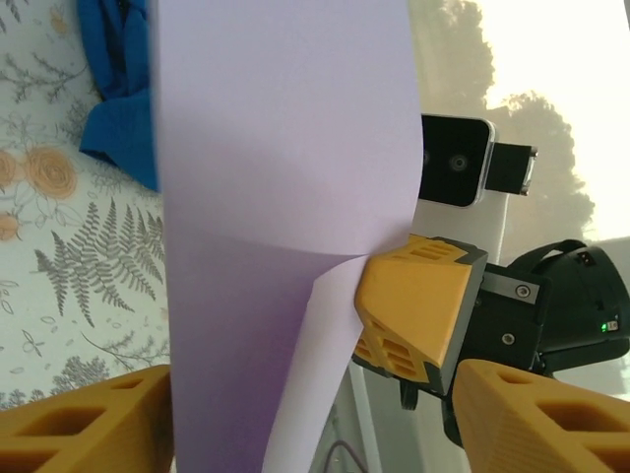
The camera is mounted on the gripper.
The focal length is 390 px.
From the lens, the spot at <429, 367> is about 12.4 centimeters away.
From the viewpoint of this photo, the spot at <184, 377> is 7.9 centimeters away.
The spot at <479, 353> has a depth from the camera of 16.9 centimeters.
Looking at the spot at <125, 166> and the spot at <529, 180>, what sits nearer the lens is the spot at <529, 180>.
In camera coordinates, the spot at <354, 254> has a depth of 10.9 centimeters.
The estimated depth of the spot at <402, 157> from the camera is 11.7 centimeters.
